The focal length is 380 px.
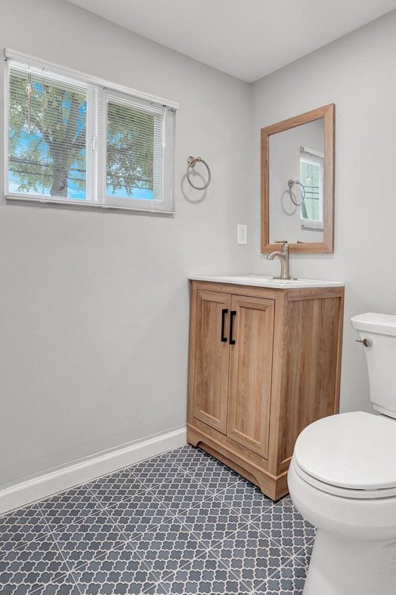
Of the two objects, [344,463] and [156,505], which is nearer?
[344,463]

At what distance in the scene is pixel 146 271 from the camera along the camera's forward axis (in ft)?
6.80

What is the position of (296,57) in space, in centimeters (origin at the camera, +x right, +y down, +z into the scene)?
(57, -140, 214)

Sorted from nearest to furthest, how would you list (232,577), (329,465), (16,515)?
(329,465)
(232,577)
(16,515)

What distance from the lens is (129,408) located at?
2080 millimetres

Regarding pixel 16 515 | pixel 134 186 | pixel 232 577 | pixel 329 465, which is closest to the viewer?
pixel 329 465

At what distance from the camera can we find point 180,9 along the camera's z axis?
1745 millimetres

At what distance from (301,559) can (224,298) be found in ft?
3.74

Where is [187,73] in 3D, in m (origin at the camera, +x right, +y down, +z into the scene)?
(-0.06, -1.31, 2.16)

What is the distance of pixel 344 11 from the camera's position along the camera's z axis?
175 centimetres

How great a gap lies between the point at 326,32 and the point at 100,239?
158 cm

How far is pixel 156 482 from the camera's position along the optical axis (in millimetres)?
1943

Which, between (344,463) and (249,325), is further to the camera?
(249,325)

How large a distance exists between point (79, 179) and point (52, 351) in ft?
2.73

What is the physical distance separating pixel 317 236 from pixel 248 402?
3.22 feet

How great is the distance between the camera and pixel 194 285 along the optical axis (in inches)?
88.6

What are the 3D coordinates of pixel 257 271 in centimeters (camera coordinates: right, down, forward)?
(40, -18, 256)

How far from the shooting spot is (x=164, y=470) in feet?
6.73

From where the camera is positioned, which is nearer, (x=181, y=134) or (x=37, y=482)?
(x=37, y=482)

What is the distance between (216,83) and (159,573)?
2.47 metres

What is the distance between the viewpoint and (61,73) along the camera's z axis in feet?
5.57

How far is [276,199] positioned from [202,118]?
67cm

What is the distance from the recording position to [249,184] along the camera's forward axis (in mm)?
2531
